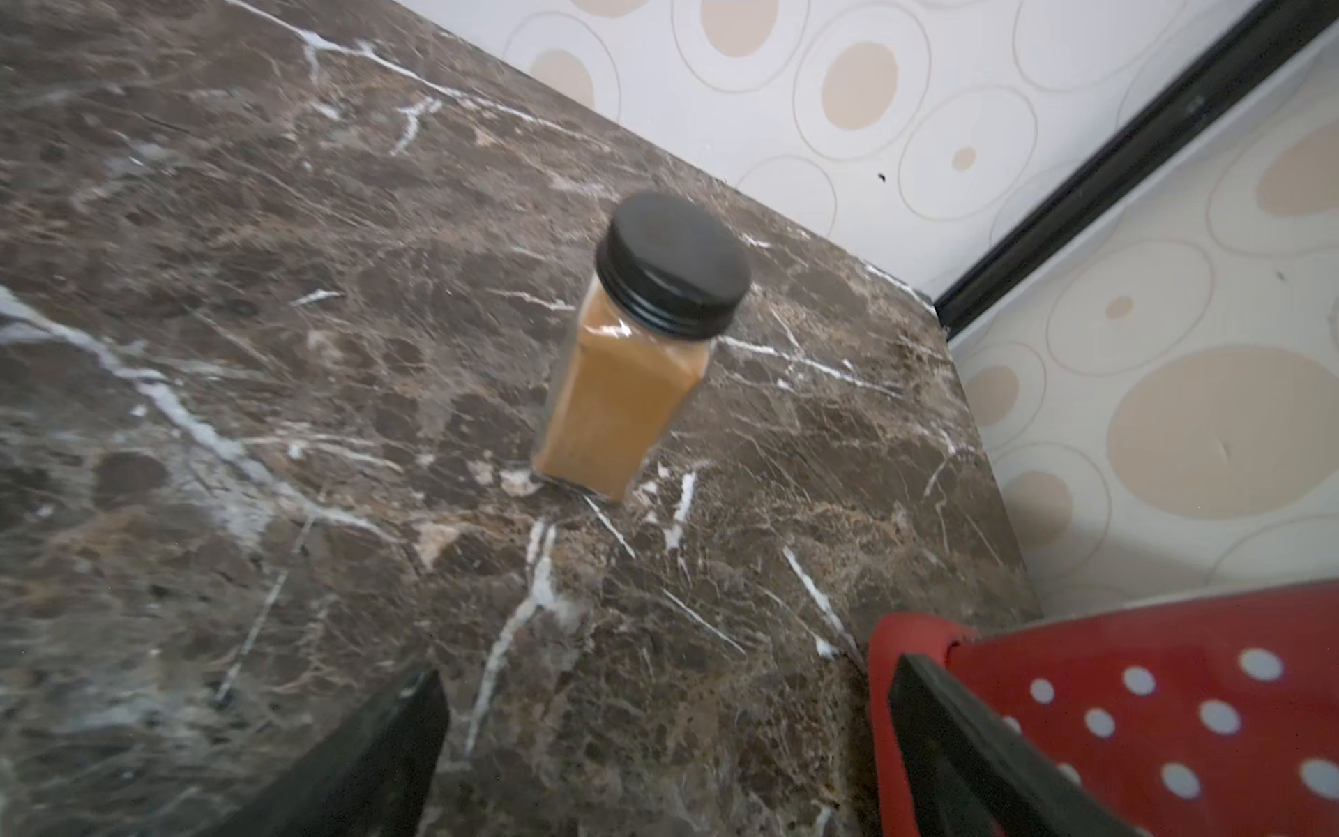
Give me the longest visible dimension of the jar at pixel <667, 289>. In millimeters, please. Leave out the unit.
104
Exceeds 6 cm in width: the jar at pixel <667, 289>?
No
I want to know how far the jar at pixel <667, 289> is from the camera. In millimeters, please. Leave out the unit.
115
